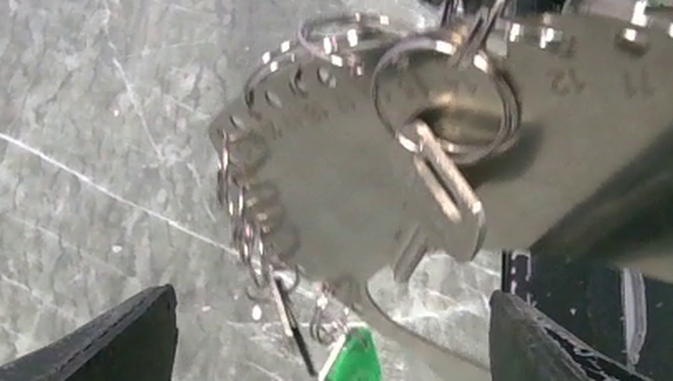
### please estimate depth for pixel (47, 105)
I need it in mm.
Around 481 millimeters.

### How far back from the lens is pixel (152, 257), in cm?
Around 42.0 centimeters.

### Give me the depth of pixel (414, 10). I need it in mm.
Around 498 millimeters.

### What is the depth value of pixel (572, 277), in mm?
Around 390 millimeters.

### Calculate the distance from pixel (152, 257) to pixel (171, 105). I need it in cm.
Around 10.8 centimeters.

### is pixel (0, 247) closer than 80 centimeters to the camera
Yep.

